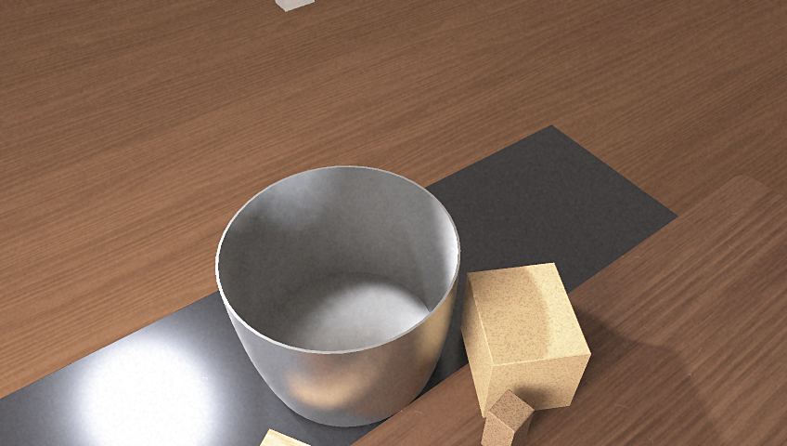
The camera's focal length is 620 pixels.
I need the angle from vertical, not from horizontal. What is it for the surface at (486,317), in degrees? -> About 90°
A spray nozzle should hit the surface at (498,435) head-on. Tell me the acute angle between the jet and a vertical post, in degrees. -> About 90°
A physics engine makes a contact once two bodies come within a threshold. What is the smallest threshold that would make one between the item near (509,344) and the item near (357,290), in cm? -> About 1.1 cm
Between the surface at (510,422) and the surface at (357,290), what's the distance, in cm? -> About 18.5 cm
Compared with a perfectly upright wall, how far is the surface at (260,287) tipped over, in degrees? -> About 7°
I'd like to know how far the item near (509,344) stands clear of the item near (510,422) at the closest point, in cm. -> About 0.5 cm
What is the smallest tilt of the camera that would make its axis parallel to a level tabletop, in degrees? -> About 47°
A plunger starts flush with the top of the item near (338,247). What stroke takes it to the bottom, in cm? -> About 11.6 cm
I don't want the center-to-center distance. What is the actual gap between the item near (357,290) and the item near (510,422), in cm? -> About 5.0 cm
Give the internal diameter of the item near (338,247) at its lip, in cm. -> About 16.1 cm
